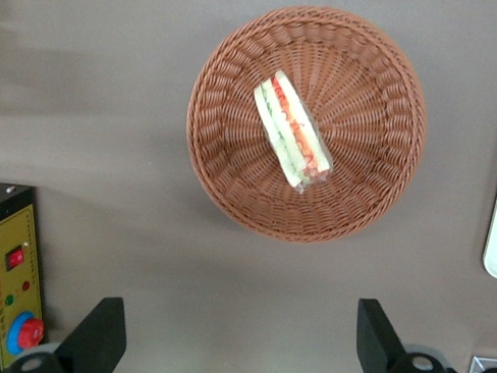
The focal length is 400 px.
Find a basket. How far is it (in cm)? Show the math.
Pixel: (378, 101)
Opposite edges: (197, 77), (413, 169)
Size in pixels = sqrt((413 - 197)^2 + (169 - 77)^2) = 235 px
Real size: about 29.0 cm
Depth = focal length * real size / size in pixels = 400 * 29.0 / 235 = 49.4 cm
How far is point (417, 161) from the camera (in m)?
0.491
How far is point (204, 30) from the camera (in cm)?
51.1
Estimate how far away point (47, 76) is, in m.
0.534
